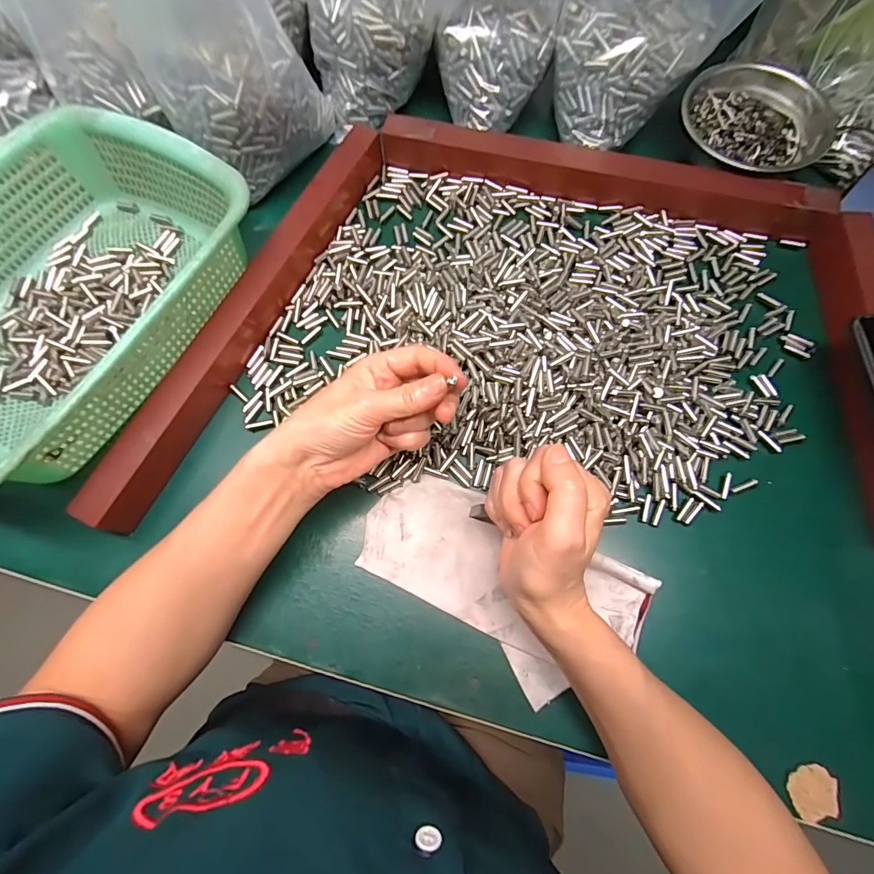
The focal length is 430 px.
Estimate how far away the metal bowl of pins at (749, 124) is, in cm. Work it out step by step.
Edges: (681, 118), (837, 118)
Physical span ≈ 13.9 cm
Apparent span = 837 - 681 = 156 px
Depth = focal length · physical span / apparent span = 430 · 13.9 / 156 = 38.3 cm
